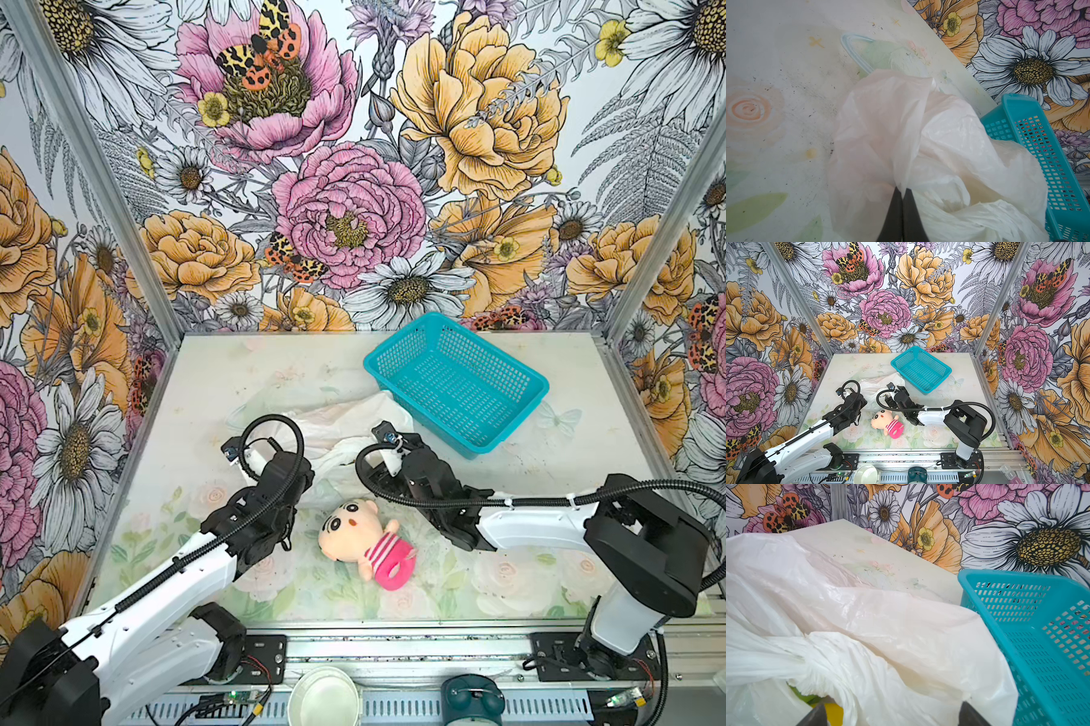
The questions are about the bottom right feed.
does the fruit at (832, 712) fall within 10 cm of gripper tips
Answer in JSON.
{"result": true}
